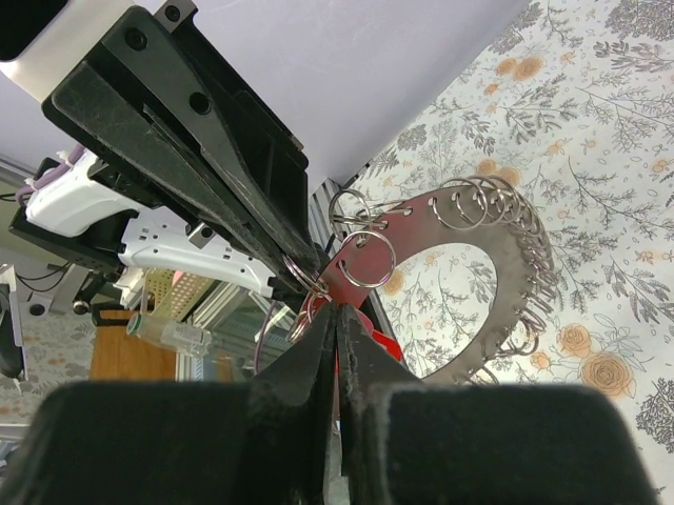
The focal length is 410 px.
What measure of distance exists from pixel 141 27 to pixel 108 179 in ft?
0.655

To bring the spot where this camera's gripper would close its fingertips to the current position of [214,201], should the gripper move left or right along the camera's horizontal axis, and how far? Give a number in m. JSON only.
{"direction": "left", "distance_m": 0.048}

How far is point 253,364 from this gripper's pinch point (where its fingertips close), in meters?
0.707

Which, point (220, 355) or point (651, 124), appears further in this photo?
point (220, 355)

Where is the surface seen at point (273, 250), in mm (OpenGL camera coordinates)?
(-25, 2, -156)

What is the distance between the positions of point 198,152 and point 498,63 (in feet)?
1.957

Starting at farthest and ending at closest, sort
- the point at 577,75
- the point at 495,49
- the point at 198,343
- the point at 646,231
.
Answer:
the point at 198,343 > the point at 495,49 > the point at 577,75 > the point at 646,231

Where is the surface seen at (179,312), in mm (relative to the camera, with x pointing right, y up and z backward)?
(-426, -148, -1088)

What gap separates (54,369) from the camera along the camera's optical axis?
2.007 meters

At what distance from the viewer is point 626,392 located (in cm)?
34.8

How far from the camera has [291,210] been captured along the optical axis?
18.7cm

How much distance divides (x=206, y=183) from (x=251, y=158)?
0.116 ft

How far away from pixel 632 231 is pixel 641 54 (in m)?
0.223

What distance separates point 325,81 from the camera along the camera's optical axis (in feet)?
2.318

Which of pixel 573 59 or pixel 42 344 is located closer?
pixel 573 59

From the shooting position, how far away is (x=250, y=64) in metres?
0.661

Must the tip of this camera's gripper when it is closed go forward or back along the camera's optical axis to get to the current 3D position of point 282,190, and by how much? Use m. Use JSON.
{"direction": "forward", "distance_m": 0.043}

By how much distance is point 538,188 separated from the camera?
0.487 m

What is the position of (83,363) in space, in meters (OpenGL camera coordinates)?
(-1.326, -0.549, -2.105)

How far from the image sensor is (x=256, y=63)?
0.662 metres

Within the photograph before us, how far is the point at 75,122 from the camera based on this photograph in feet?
0.545

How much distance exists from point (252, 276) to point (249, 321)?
0.382 meters

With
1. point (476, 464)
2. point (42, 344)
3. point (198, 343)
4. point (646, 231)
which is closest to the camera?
point (476, 464)

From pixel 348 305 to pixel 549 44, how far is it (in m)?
0.599

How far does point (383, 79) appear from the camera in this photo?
2.385 feet

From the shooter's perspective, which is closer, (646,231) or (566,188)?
(646,231)

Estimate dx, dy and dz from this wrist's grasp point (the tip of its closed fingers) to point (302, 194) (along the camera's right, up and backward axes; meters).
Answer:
(-0.018, 0.049, -0.049)
